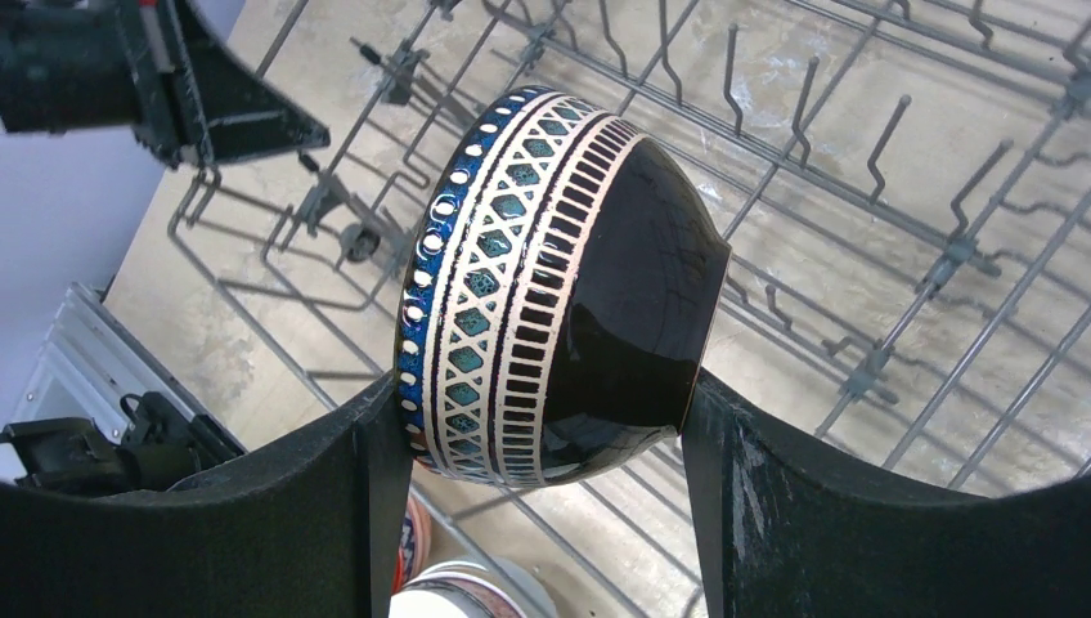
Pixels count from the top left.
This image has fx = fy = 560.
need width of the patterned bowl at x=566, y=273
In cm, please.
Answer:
6.6
